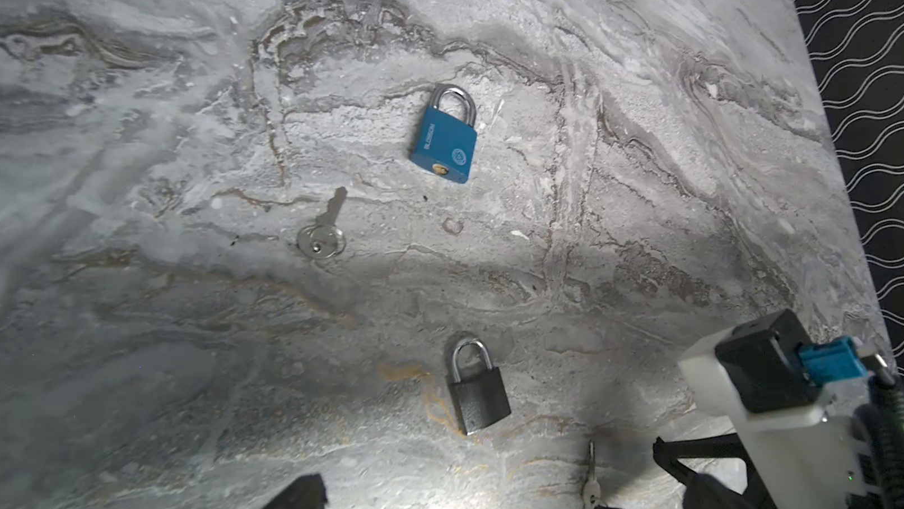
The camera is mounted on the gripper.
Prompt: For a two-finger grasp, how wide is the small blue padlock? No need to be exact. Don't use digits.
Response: Four centimetres

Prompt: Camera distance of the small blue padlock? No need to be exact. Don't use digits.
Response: Twenty-four centimetres

